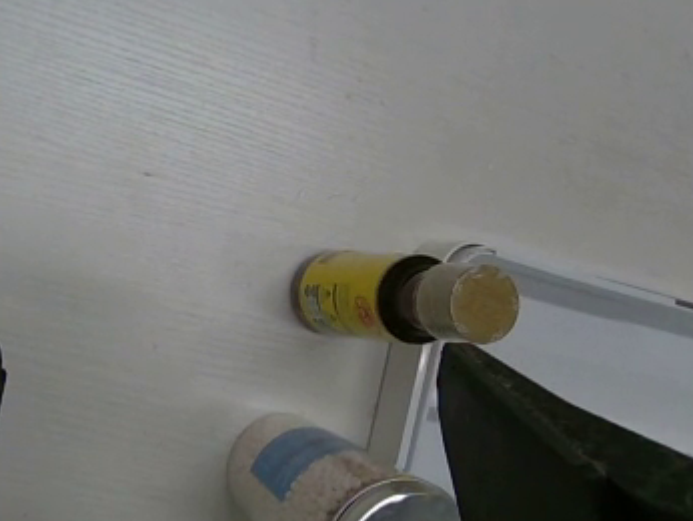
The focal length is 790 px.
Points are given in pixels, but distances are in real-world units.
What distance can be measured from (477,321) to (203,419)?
17.5cm

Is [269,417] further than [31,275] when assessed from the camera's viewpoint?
Yes

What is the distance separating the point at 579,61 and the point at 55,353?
33.9 cm

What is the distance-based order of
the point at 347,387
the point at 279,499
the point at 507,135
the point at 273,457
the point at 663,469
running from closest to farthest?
the point at 663,469 → the point at 279,499 → the point at 273,457 → the point at 347,387 → the point at 507,135

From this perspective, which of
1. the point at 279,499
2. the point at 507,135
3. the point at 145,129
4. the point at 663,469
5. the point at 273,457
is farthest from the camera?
the point at 507,135

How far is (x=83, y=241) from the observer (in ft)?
1.217

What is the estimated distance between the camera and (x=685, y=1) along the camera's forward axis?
1.674 ft

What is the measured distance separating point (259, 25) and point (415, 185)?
12.0 cm

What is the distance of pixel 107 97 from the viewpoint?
0.376 meters

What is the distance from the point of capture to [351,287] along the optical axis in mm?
343

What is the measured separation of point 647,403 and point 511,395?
411 mm

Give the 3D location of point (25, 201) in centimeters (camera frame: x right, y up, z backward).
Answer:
(-15.4, 2.8, -36.0)

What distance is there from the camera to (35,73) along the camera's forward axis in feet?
1.190

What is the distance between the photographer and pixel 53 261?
14.38 inches

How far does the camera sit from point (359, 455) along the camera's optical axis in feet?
1.055

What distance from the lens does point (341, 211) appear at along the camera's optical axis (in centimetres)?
42.3

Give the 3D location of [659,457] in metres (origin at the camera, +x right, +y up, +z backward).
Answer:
(0.035, -0.023, -0.094)

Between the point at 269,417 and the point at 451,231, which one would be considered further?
the point at 451,231

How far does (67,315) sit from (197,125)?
4.53 inches

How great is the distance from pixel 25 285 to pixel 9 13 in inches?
5.14

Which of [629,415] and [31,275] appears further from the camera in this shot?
[629,415]

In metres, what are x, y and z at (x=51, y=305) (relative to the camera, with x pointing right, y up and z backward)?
(-0.142, -0.022, -0.365)

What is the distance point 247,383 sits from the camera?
40.2cm
